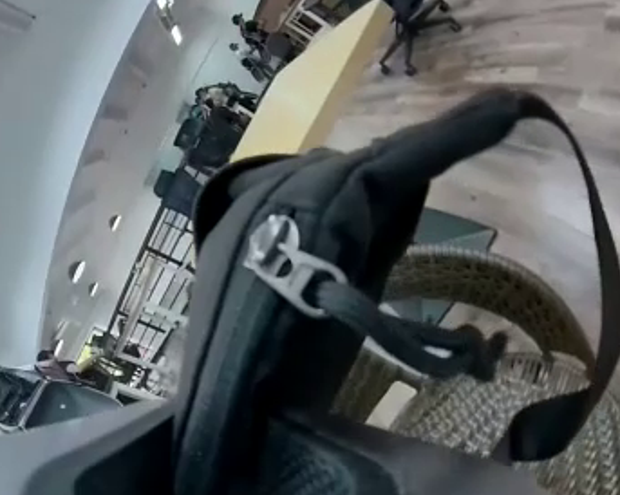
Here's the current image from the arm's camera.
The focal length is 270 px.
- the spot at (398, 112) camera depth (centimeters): 157
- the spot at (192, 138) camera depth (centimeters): 209
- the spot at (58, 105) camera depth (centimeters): 201
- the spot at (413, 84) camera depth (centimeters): 156
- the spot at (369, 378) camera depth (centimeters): 42
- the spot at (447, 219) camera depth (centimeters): 99
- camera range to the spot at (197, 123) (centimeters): 207
